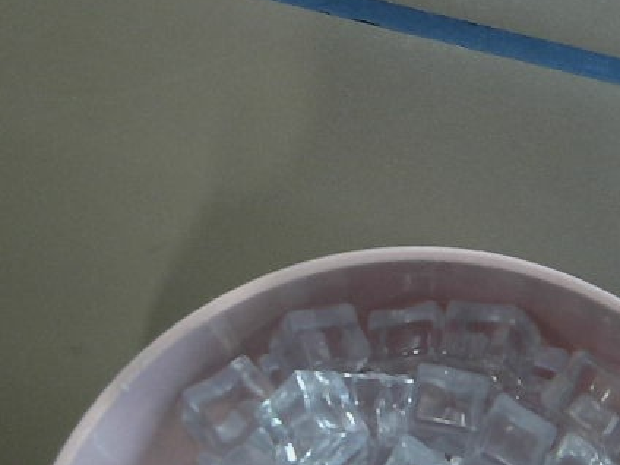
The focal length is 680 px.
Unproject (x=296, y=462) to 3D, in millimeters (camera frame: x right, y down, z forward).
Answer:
(-4, 70, 204)

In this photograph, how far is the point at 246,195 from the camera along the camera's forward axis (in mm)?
267

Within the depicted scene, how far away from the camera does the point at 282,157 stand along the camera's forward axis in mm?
266

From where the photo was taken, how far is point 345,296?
0.20 metres

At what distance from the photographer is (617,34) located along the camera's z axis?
257mm

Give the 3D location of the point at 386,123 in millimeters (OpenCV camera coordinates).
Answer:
(30, -43, 263)

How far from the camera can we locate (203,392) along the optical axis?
0.21 metres

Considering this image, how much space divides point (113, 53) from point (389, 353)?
161 mm

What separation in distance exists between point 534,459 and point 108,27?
223mm

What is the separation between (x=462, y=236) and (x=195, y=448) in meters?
0.12

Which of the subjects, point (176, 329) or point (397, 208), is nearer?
point (176, 329)

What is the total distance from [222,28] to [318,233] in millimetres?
89

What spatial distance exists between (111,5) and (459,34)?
137 mm

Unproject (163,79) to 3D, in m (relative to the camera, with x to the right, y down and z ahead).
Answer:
(-0.057, -0.060, 0.272)

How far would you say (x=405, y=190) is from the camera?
261 mm

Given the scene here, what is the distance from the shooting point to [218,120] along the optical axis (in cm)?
26.9

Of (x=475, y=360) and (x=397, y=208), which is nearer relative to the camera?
(x=475, y=360)

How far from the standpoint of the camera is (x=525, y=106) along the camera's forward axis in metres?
0.26

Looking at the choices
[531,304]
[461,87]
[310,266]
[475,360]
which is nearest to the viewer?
[310,266]

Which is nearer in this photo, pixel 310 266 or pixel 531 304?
pixel 310 266

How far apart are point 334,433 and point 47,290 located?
0.14 m

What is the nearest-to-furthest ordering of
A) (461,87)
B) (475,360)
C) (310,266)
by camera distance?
1. (310,266)
2. (475,360)
3. (461,87)

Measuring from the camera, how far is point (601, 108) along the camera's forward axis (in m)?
0.26
